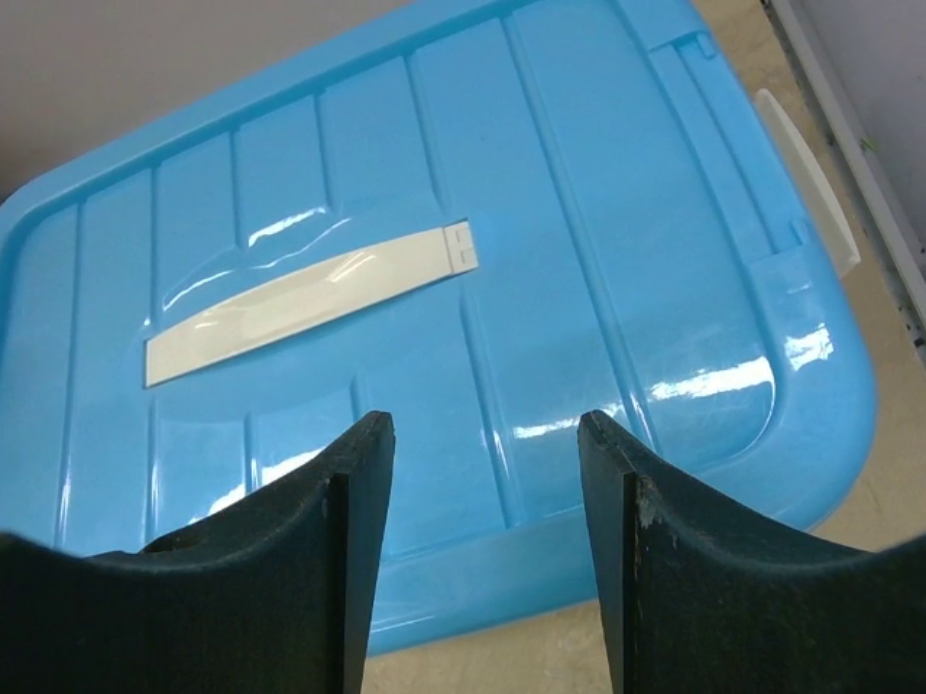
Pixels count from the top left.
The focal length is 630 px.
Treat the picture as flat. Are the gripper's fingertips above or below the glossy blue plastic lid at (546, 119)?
Below
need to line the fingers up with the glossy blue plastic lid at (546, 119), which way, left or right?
Right
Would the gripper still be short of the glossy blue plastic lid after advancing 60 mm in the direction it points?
Yes
